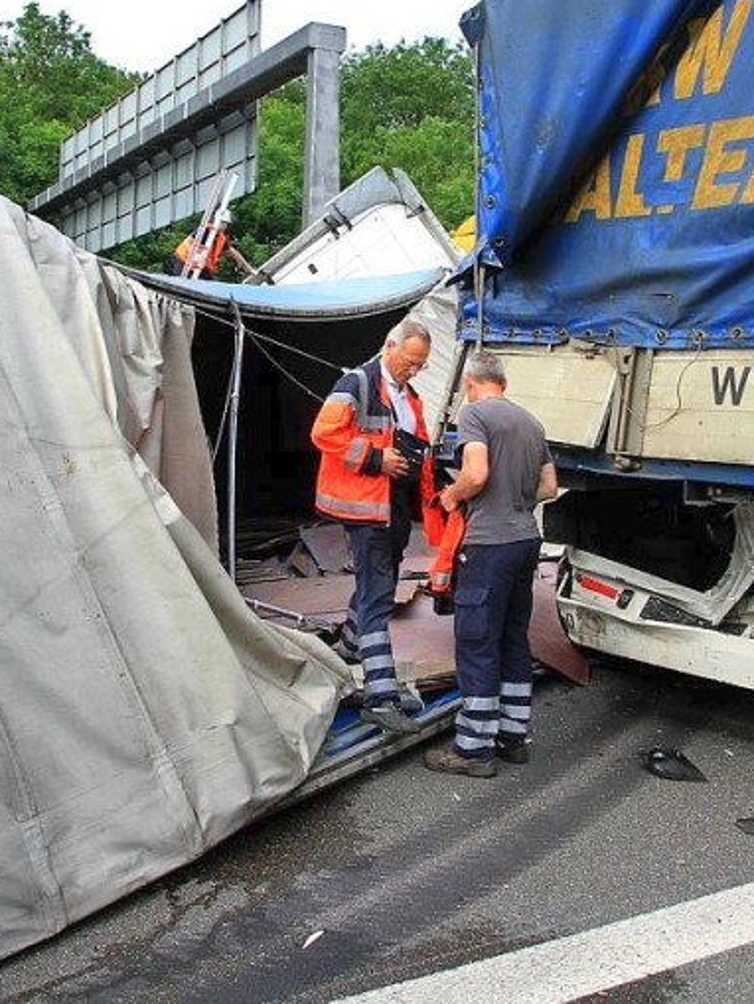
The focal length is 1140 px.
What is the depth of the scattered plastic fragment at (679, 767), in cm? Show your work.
Edges: (643, 765), (702, 772)
Actual size ≈ 26.2 cm
Apparent size = √((702 − 643)² + (772 − 765)²) = 59 px
Distance = focal length × actual size ÷ apparent size = 1140 × 26.2 ÷ 59 = 506.2 cm
